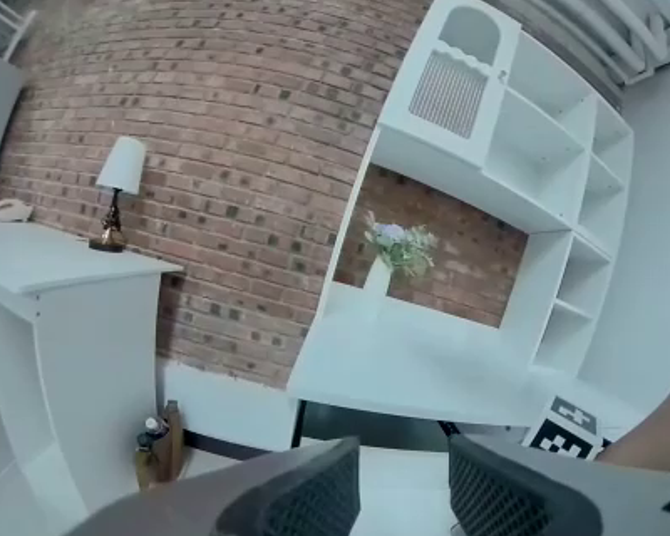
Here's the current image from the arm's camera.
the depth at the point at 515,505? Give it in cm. 4.3 cm
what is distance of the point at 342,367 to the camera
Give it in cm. 36.8 cm
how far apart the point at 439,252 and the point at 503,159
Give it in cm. 46.9 cm
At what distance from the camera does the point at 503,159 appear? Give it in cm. 85.7 cm
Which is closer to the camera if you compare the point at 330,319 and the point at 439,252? the point at 330,319
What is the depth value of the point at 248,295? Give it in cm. 96.5 cm
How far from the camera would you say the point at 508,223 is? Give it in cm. 94.0 cm
